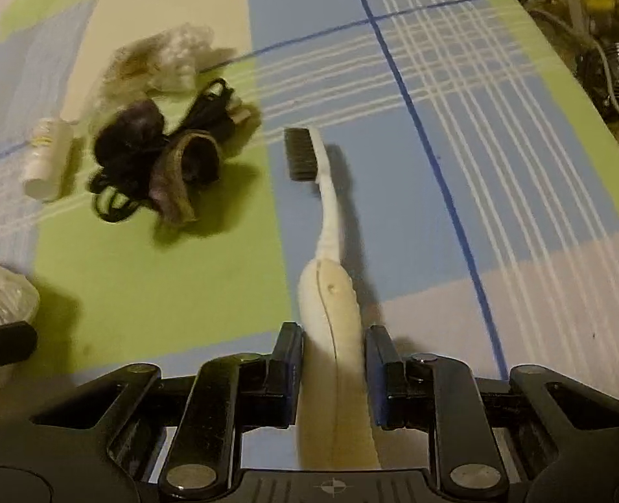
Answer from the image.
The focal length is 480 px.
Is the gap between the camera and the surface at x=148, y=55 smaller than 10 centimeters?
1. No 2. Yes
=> 1
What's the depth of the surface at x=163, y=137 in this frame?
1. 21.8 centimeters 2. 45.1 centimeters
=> 1
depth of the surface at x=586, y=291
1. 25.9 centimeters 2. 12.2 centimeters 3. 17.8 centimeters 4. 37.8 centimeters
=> 3
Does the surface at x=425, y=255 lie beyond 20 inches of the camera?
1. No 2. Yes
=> 1
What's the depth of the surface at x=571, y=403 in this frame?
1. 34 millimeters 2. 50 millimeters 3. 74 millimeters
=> 3
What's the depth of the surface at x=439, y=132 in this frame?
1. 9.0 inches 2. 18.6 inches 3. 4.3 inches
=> 1
